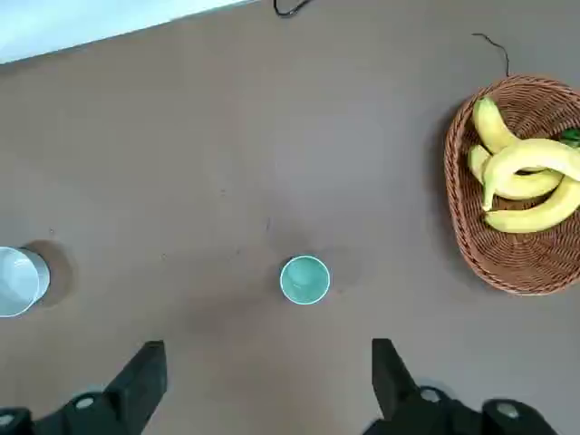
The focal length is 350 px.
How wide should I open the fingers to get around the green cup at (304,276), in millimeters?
Maybe 83mm.
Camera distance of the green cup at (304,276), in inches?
24.3in, roughly.
